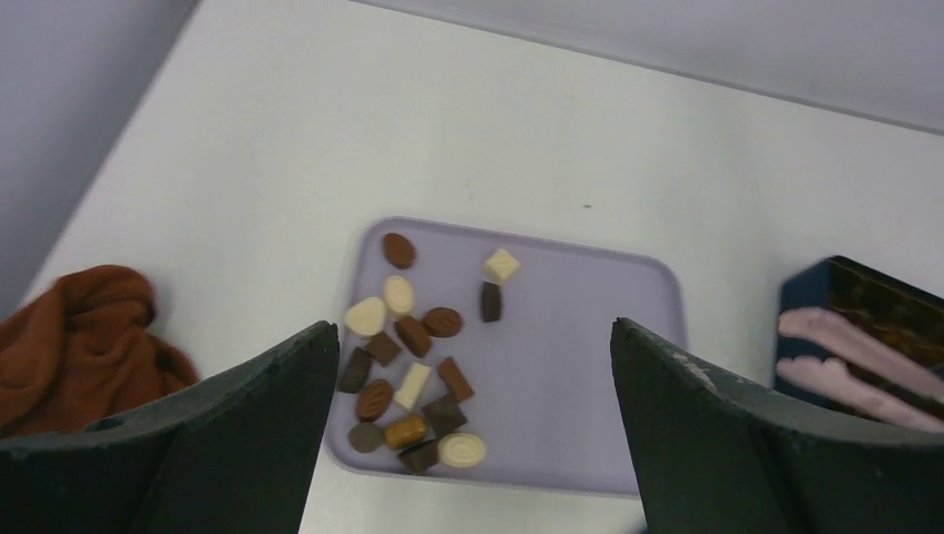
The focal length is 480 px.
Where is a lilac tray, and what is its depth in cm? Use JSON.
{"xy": [542, 408], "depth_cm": 39.7}
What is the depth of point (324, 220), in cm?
44.0
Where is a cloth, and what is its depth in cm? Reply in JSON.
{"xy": [87, 367], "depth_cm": 30.1}
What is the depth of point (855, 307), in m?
0.459
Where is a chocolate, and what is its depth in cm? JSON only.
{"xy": [407, 327], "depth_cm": 38.9}
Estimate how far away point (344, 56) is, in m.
0.536
